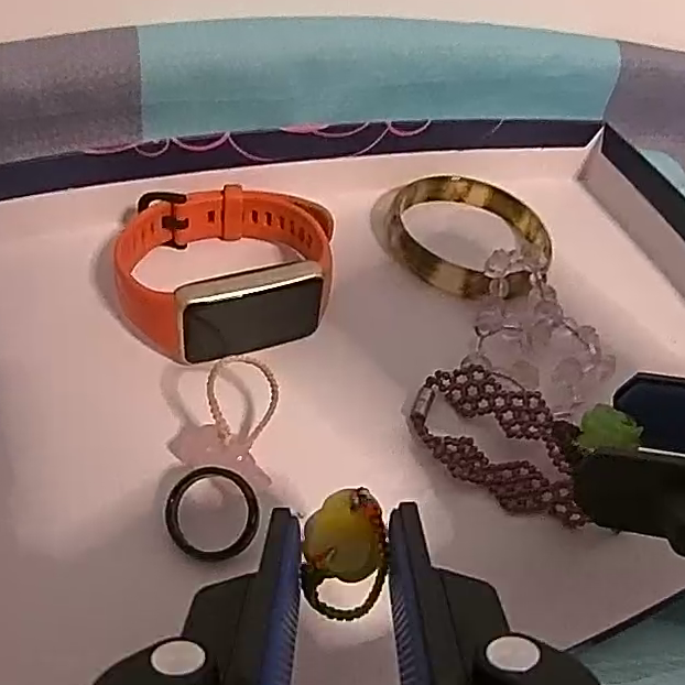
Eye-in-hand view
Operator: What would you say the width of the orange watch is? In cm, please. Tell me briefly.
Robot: Best guess: 6.1 cm.
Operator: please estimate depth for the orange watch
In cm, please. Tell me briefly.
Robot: I'd estimate 18.3 cm.
